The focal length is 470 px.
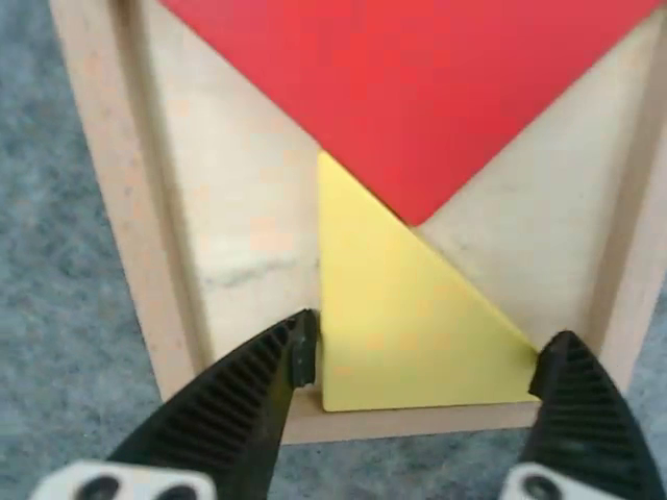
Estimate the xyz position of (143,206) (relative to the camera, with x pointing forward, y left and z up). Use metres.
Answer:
(0.099, 0.042, 0.009)

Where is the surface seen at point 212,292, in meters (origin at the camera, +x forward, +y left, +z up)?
(0.113, 0.032, -0.010)

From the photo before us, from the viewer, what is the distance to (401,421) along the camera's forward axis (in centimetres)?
13.0

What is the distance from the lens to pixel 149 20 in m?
0.087

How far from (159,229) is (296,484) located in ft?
0.301

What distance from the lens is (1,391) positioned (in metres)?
0.123

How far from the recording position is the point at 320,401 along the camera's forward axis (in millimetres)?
130

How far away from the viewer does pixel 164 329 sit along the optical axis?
114 millimetres

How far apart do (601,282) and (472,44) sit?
68 mm

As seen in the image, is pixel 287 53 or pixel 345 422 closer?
pixel 287 53

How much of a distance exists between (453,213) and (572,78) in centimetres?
3.5

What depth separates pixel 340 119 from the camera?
9.0cm

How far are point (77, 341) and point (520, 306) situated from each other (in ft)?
0.369

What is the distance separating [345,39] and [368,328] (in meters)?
0.065

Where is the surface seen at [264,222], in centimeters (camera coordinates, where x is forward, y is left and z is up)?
(10.7, 1.8, 0.6)

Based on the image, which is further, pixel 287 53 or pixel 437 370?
pixel 437 370

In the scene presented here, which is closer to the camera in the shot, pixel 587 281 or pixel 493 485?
pixel 587 281

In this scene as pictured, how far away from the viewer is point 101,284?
0.365ft

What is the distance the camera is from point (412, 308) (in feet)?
0.373

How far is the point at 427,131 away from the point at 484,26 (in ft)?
0.067

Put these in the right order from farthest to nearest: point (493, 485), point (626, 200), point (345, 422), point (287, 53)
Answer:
point (493, 485)
point (345, 422)
point (626, 200)
point (287, 53)

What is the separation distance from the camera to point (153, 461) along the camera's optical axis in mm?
79

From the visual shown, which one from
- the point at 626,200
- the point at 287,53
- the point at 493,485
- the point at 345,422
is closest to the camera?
the point at 287,53
